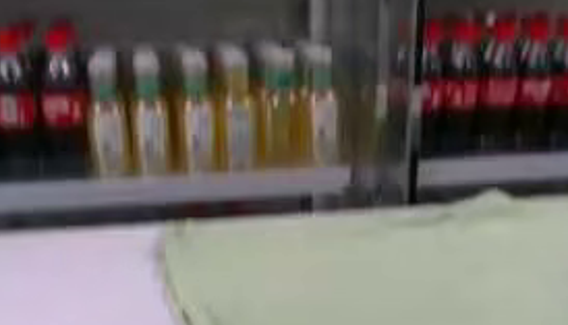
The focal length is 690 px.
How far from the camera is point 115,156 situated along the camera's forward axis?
85.0cm

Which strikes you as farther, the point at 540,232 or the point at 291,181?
the point at 291,181

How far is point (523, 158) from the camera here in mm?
932

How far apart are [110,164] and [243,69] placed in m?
0.209

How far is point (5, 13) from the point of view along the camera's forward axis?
99.4 cm

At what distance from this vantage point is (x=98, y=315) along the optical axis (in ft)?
1.266

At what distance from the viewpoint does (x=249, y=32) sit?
3.505 feet

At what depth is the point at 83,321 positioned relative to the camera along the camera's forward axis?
1.240 ft

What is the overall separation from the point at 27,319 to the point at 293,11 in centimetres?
78.2

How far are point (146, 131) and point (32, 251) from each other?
40.1 cm

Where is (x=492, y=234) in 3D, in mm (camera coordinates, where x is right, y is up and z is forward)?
(157, -56, 517)

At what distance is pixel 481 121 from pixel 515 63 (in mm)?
87

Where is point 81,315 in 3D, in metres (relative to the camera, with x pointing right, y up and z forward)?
(-0.117, -0.089, 0.385)

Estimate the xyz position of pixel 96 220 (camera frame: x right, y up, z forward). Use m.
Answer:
(-0.247, -0.077, 0.890)

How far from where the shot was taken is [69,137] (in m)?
0.851

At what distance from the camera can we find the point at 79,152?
856mm

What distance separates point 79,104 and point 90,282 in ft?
1.497

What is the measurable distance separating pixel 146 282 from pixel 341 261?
0.435 feet

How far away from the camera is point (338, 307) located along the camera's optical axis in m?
0.405

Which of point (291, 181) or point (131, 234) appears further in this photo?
point (291, 181)
